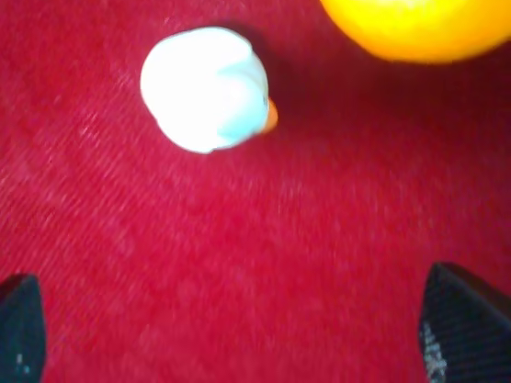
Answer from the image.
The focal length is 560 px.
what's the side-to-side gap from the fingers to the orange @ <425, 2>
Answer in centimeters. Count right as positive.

+5.5

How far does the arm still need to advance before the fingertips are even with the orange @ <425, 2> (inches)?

2.5

